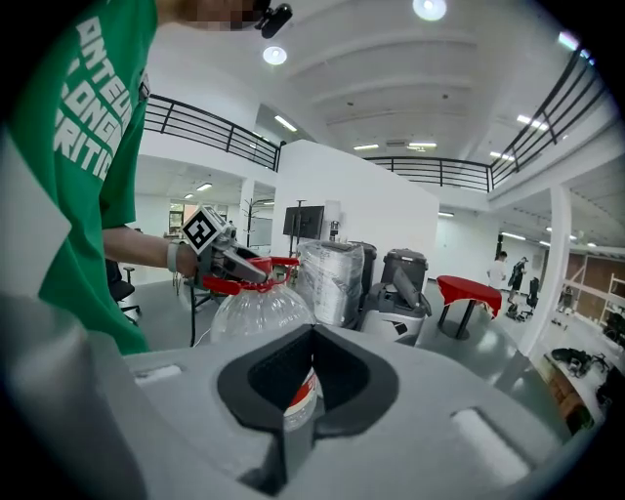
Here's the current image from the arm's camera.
closer to viewer the point at (x=378, y=249) vs the point at (x=211, y=173): the point at (x=378, y=249)
distance the point at (x=378, y=249) to the point at (x=300, y=189): 2.3 metres
depth reading for the point at (x=312, y=204): 3.3 metres
